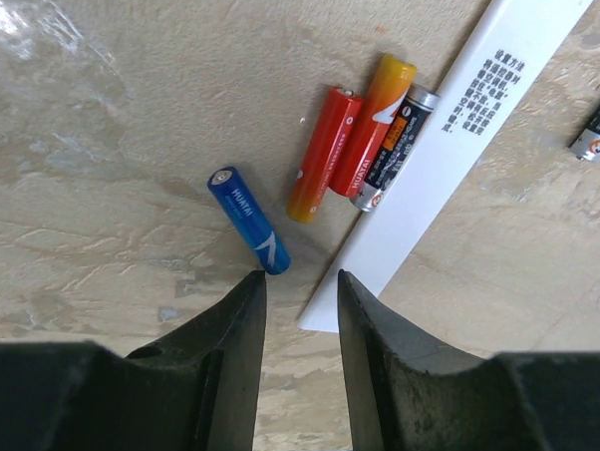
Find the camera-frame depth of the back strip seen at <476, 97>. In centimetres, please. 12.1 centimetres or so.
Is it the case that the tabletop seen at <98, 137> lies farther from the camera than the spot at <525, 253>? No
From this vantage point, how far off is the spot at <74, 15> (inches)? Around 3.6 inches.
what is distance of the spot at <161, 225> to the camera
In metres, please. I'd estimate 0.129 metres.
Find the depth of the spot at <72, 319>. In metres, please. I'd estimate 0.145 metres.
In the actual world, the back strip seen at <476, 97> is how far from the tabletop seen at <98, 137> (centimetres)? Close to 11.2 centimetres.
